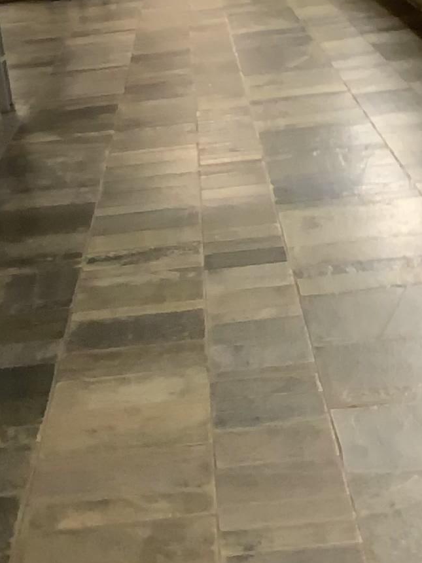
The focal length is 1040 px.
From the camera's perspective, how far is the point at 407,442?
8.54 ft

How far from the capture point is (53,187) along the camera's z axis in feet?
15.5

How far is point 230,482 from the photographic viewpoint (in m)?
2.53

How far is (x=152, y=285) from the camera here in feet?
11.9

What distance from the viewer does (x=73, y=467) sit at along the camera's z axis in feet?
8.72

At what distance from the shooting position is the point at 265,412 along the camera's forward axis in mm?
2794

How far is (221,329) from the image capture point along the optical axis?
3.26m

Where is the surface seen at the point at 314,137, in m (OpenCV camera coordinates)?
(0.49, -0.68, 4.94)

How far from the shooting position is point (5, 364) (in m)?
3.21

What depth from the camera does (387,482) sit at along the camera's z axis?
2.47 metres

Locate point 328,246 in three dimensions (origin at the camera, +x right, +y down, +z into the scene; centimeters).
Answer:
(42, -13, 376)
